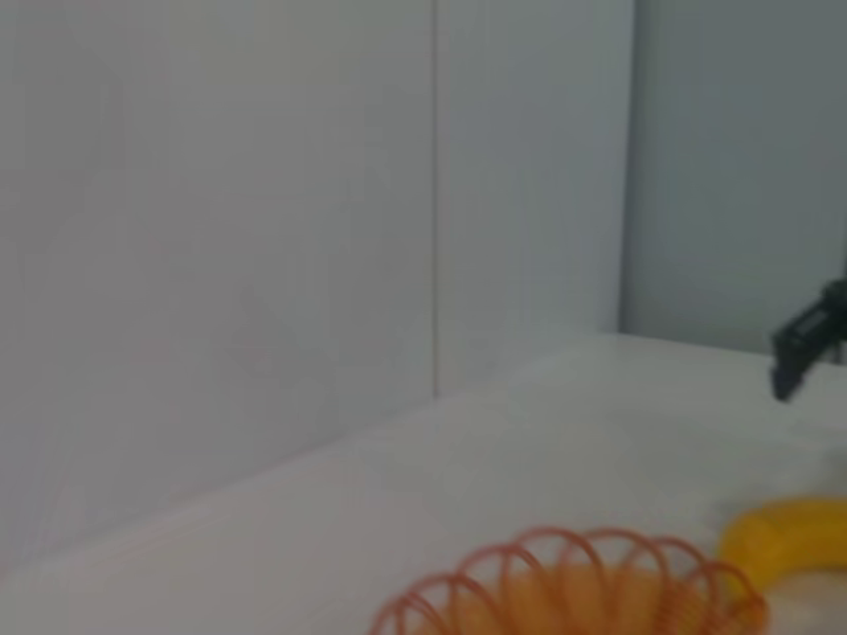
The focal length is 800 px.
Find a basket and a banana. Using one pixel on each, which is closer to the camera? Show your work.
Basket: at (557, 581), depth ≈ 37.5 cm
Banana: at (784, 539), depth ≈ 42.7 cm
Compare the depths: 37.5 < 42.7
Answer: basket
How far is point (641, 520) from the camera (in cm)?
50.0
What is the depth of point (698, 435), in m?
0.639
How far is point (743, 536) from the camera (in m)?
0.426
